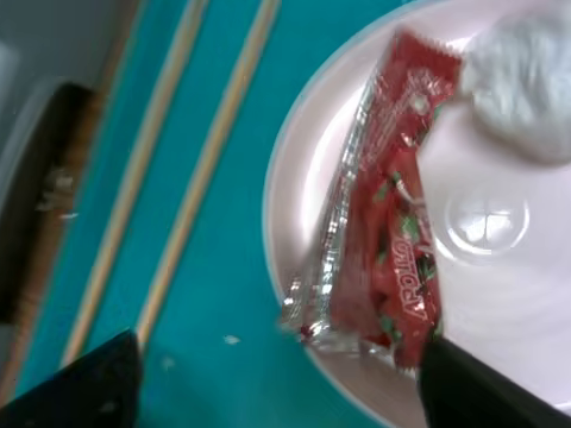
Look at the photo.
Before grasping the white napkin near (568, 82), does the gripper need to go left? no
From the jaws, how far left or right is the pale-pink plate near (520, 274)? 0.099 meters to the right
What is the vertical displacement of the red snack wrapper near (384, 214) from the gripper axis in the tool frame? 0.003 meters up
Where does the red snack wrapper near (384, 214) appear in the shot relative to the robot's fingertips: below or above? above
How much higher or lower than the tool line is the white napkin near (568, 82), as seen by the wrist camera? 0.058 meters up
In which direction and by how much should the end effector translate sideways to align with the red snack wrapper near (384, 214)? 0.044 meters to the right
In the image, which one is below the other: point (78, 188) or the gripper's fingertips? the gripper's fingertips
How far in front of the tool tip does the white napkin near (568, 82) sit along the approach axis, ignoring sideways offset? 0.058 meters
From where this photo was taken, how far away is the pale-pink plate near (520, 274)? 0.157 meters
